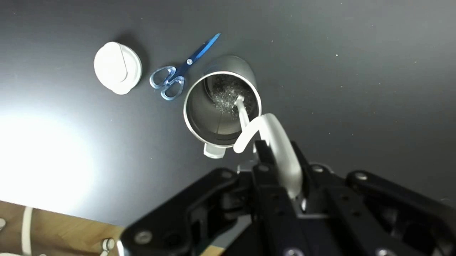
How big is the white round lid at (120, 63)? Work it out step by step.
Real size ≈ 8.6 cm
Opposite edges: (101, 83), (133, 51)
Apparent size = √((133 − 101)² + (83 − 51)²) = 45 px
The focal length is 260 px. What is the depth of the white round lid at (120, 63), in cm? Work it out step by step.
Depth = focal length × real size ÷ apparent size = 260 × 8.6 ÷ 45 = 49.7 cm
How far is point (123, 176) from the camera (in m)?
0.580
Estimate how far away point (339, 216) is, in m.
0.089
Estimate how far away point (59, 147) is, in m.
0.561
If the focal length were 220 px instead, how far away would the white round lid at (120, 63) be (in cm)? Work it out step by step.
Depth = focal length × real size ÷ apparent size = 220 × 8.6 ÷ 45 = 42.0 cm
